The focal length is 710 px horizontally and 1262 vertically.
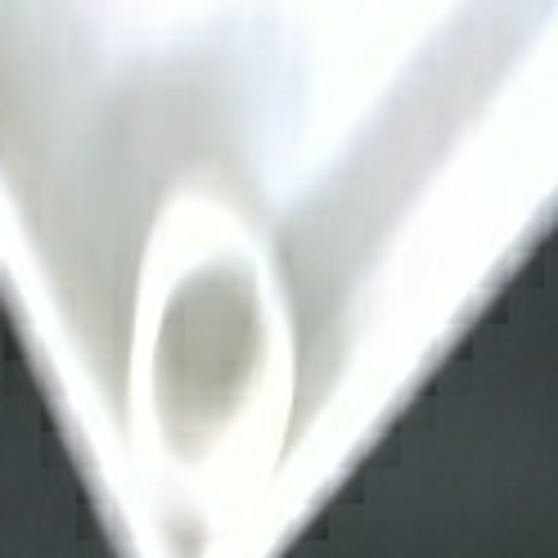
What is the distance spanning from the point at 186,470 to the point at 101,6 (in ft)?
0.20

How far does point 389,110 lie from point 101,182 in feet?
0.22

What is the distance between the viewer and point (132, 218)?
6.25 inches

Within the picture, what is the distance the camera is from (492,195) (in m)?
0.16

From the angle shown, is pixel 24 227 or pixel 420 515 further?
pixel 420 515

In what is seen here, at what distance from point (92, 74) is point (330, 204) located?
0.06 meters

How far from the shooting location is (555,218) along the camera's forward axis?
178 millimetres

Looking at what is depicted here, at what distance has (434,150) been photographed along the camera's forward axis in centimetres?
16.9

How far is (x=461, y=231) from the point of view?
163mm

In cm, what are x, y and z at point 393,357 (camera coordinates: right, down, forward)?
(2.4, 0.9, 15.3)

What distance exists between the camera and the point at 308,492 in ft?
0.50

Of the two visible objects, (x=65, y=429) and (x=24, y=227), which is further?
(x=65, y=429)

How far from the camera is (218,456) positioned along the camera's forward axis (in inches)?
6.38

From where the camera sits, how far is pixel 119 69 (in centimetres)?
15.3

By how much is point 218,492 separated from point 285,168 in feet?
0.14

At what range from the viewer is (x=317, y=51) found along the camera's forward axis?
161 mm

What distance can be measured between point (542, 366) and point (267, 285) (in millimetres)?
79

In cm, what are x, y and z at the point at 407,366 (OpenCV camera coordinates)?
(2.7, 1.0, 15.2)

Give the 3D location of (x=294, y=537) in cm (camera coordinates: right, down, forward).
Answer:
(0.4, 3.7, 18.0)

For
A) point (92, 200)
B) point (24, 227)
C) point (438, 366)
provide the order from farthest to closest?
point (438, 366) > point (92, 200) > point (24, 227)

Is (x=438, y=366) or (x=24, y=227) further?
(x=438, y=366)

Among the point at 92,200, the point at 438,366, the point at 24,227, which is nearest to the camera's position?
the point at 24,227
